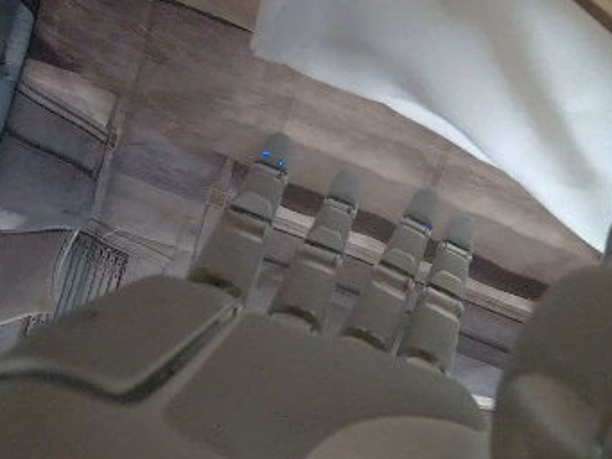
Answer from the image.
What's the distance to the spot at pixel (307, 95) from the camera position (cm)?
Approximately 60.6 centimetres.
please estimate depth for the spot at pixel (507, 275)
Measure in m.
Approximately 0.591 metres.
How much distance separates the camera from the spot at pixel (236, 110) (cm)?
Approximately 62.6 centimetres.
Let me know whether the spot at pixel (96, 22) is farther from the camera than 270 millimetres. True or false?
True.
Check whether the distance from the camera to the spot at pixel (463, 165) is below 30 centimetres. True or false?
False.
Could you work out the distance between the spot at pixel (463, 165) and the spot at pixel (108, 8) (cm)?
Approximately 55.8 centimetres.
